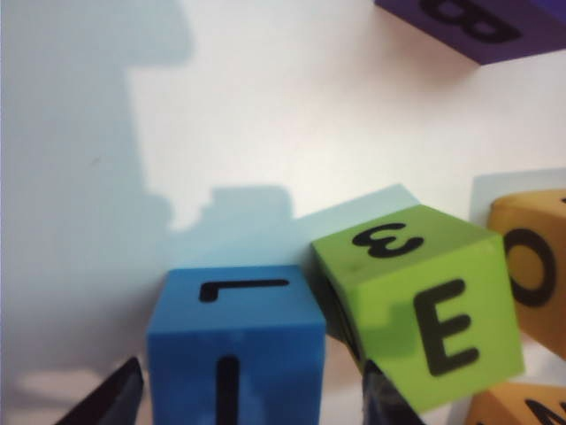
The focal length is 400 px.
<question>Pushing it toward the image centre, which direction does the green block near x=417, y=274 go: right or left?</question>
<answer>left</answer>
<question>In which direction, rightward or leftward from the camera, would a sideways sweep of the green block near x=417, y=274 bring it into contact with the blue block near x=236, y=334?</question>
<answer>leftward</answer>
